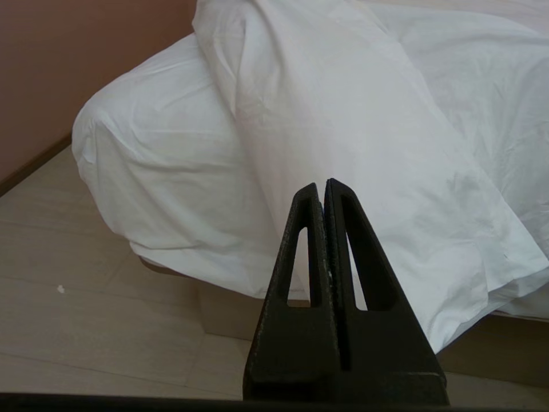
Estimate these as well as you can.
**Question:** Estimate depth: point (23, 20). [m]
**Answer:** 1.341 m.

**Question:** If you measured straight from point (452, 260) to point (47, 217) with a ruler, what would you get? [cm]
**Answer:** 122.7 cm.

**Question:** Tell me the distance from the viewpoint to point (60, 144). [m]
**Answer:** 1.566 m.

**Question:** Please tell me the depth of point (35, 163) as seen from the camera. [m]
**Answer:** 1.441 m.

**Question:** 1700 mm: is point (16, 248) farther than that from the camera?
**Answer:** No.

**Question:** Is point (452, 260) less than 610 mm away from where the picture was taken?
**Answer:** Yes.

